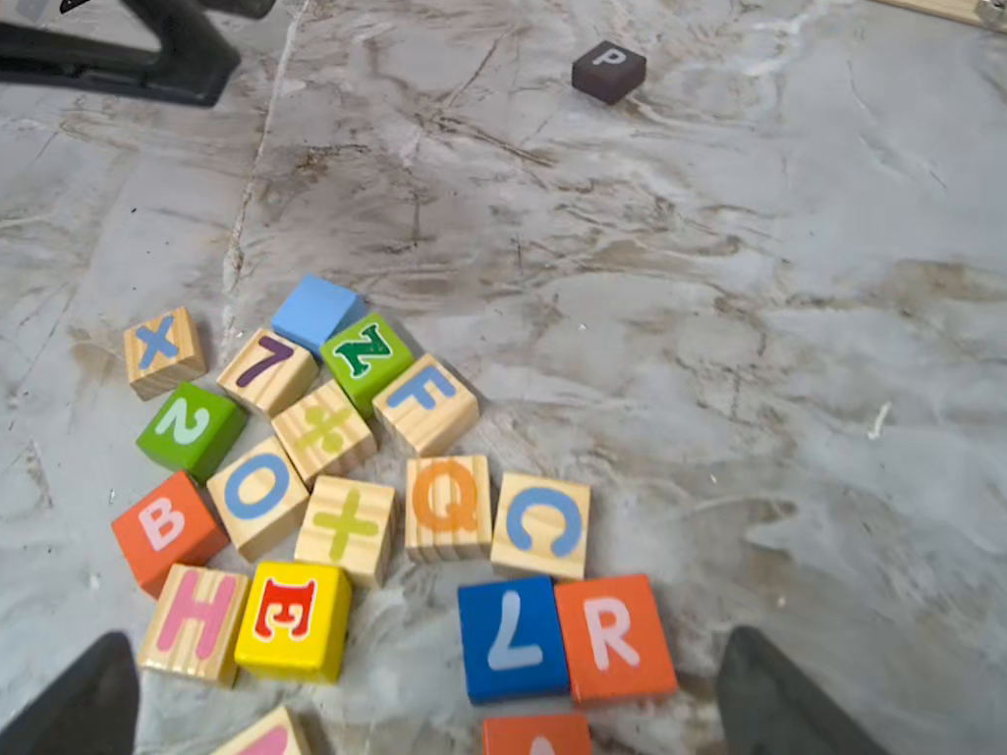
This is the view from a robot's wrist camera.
more distant of the blue block seen at (506,617) / the dark block seen at (611,68):
dark block
the blue block seen at (506,617)_width (cm):
3.0
straight-line distance the dark block seen at (611,68) to the blue block seen at (506,617) (cm):
27.6
